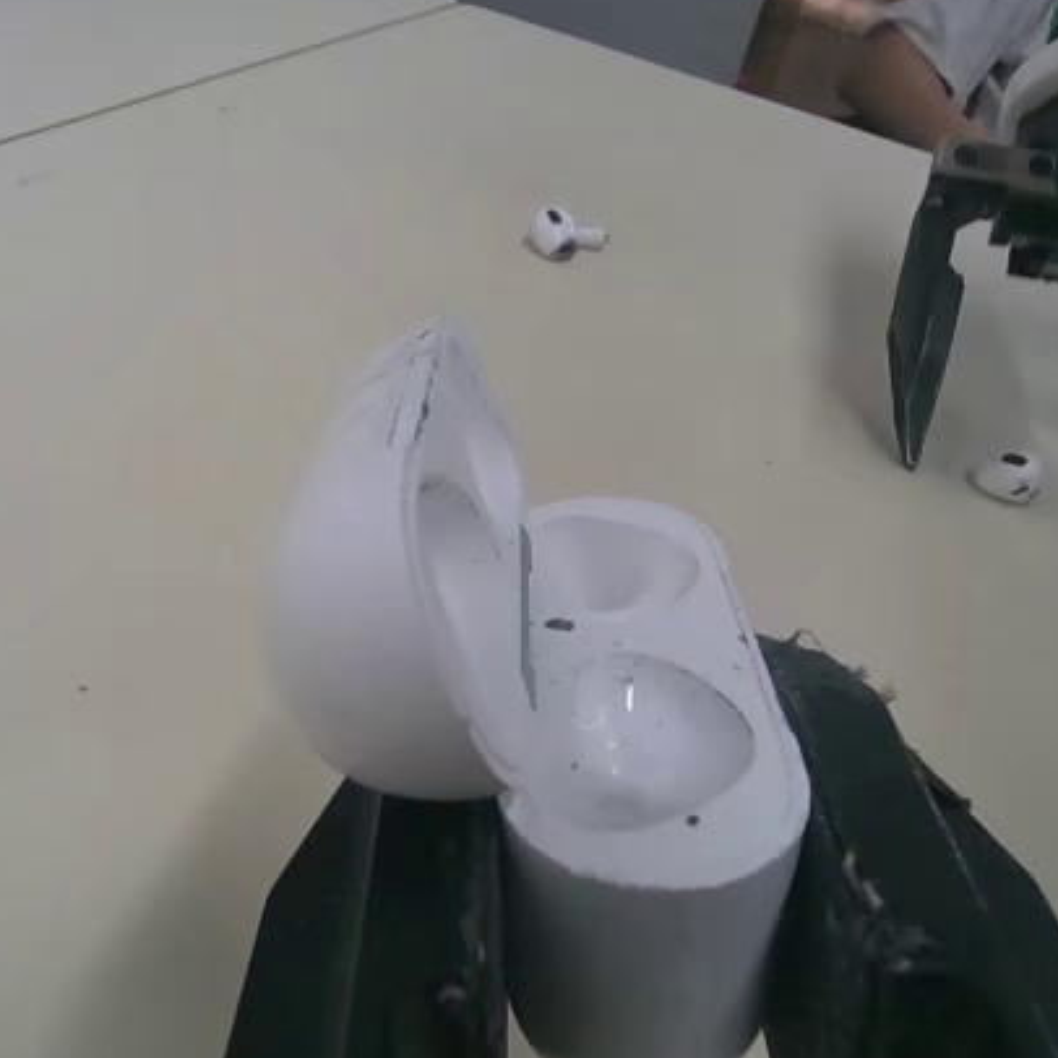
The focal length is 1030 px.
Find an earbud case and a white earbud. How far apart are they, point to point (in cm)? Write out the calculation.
Earbud case: at (556, 663), depth ≈ 7.4 cm
White earbud: at (1007, 475), depth ≈ 28.2 cm
Offset across the image ≈ 13.3 cm
Depth offset = 28.2 − 7.4 = 20.8 cm
Straight-line distance = √(offset across the image² + depth offset²) = √(13.3² + 20.8²) = 24.7 cm
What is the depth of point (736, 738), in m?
0.068
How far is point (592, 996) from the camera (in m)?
0.067
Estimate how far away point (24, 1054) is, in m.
0.123
